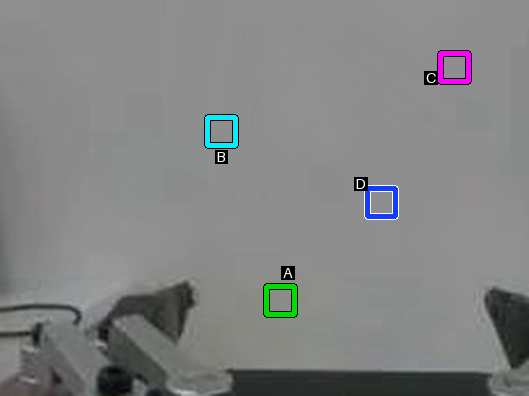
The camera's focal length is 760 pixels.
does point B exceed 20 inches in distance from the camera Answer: Yep.
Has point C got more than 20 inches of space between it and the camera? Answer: Yep.
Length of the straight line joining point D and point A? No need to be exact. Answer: 6 inches.
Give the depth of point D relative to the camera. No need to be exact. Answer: 29 inches.
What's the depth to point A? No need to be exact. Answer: 30 inches.
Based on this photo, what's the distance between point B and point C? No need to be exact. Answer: 10 inches.
